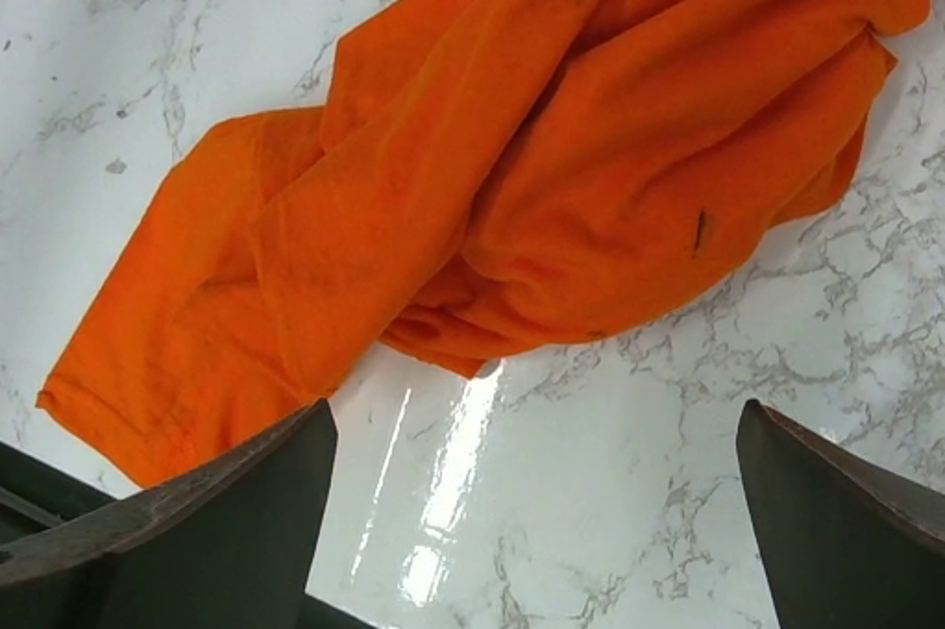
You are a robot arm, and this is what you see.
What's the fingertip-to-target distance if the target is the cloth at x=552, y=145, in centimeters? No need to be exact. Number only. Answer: 9
